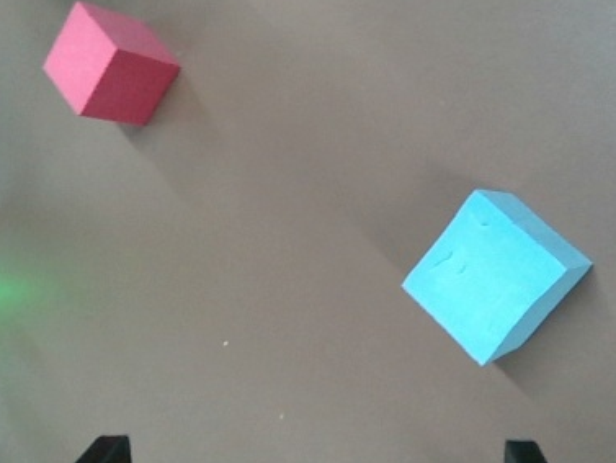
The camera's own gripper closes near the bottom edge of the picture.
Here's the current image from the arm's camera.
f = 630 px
**The gripper tips — how far from the red cube (meters)? A rough figure will do. Format: JSON**
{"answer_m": 0.37}

